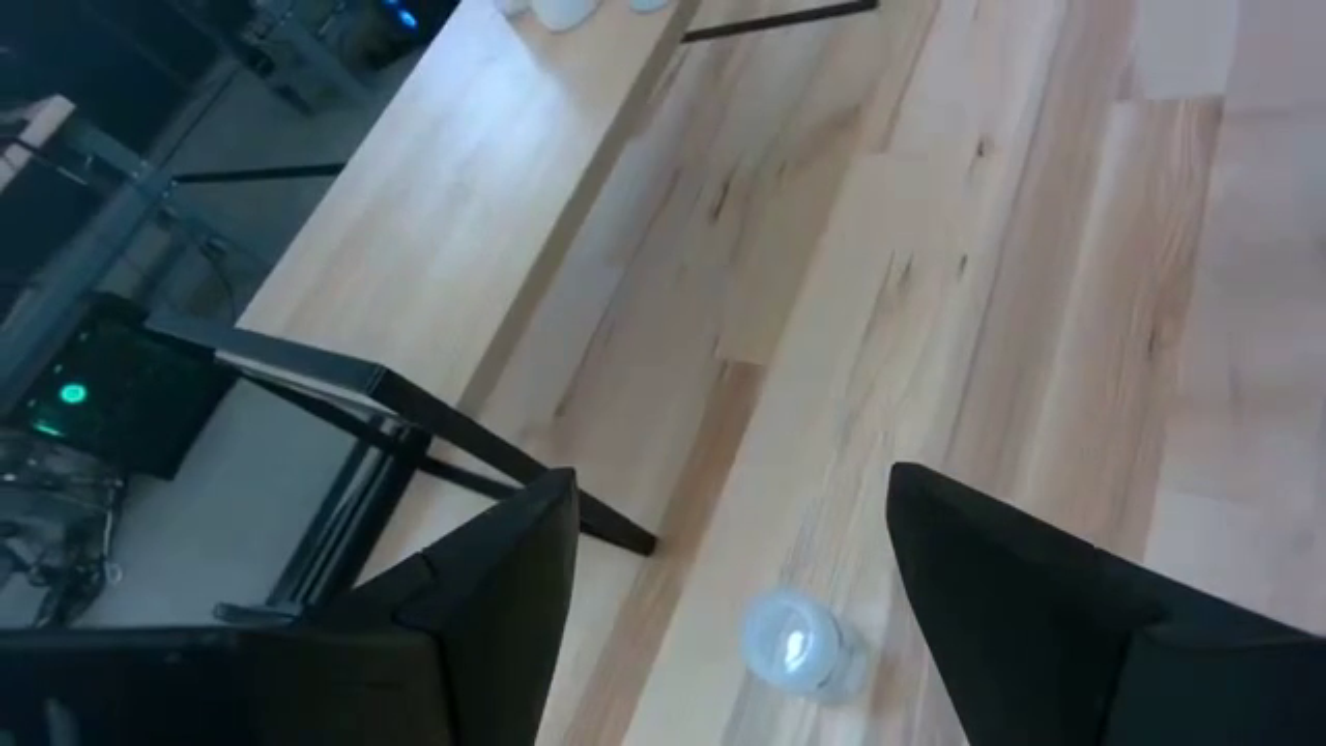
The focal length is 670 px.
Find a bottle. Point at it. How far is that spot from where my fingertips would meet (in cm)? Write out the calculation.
Where the fingertips would meet: at (731, 497), depth: about 11.0 cm
Bottle: at (802, 651), depth: about 22.7 cm
Ahead = object depth - fingertip depth = 22.7 - 11.0 = 11.7 cm
Right of the fingertips: about 3.5 cm
Down from the fingertips: about 7.3 cm
Total distance = sqrt(ahead^2 + right^2 + down^2) = sqrt(11.7^2 + 3.5^2 + 7.3^2) = 14.2 cm
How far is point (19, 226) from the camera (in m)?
2.287
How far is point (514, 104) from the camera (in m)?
0.322
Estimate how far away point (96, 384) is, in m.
2.243
